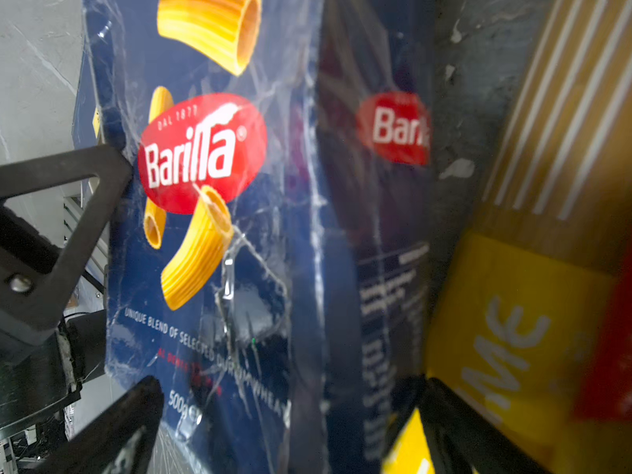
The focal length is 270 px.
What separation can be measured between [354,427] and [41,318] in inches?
4.81

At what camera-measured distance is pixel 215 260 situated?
84 millimetres

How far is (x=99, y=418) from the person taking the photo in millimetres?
65

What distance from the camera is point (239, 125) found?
7.3 cm

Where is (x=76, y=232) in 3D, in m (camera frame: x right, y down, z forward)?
(-0.105, -0.002, 0.107)

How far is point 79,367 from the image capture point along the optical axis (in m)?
0.23

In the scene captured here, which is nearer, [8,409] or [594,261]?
[594,261]

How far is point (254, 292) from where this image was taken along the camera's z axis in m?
0.07

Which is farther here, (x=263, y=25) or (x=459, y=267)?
(x=459, y=267)

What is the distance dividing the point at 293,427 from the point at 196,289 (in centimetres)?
5.1

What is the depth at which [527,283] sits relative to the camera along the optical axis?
88 mm

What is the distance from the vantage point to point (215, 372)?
8.5 centimetres

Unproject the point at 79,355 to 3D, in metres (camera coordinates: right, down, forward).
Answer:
(-0.223, 0.105, 0.231)

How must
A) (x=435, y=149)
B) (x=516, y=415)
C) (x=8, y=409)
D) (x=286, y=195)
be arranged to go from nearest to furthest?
(x=286, y=195) → (x=516, y=415) → (x=435, y=149) → (x=8, y=409)

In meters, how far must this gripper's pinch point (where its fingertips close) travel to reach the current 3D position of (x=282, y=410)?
0.03

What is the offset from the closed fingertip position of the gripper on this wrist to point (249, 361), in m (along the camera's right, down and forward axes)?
(-0.010, -0.016, -0.018)

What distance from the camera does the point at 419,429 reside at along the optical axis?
0.11 m

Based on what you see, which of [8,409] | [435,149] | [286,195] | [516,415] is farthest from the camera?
[8,409]

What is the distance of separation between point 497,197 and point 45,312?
0.568 ft

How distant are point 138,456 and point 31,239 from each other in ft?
0.42

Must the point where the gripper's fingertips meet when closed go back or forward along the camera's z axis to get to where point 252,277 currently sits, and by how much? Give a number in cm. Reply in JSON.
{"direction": "back", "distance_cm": 2.0}

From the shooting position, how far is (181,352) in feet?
0.32

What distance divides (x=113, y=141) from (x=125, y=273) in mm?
61

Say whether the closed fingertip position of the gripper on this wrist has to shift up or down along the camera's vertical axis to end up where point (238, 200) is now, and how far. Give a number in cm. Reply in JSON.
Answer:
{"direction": "up", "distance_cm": 6.0}

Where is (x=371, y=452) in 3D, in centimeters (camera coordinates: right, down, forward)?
(1.4, 5.1, 6.9)

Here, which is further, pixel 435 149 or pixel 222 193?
pixel 435 149

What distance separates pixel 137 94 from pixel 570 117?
150 mm
